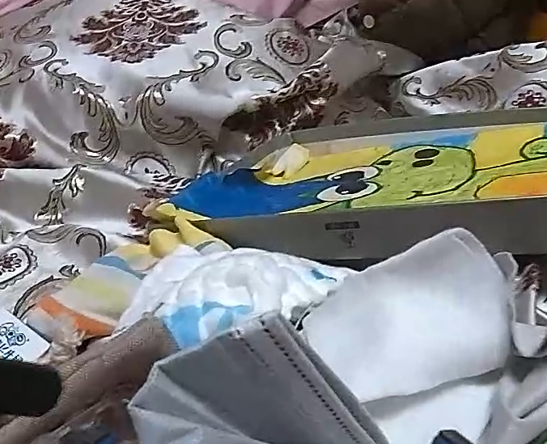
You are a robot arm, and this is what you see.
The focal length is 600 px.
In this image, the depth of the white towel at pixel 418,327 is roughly 9 inches.
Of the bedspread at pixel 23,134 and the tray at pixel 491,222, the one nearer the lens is the tray.
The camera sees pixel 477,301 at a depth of 9 inches.
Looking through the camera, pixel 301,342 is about 6 inches away.
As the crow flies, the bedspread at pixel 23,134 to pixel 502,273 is 22 inches.
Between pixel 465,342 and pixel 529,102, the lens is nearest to pixel 465,342.
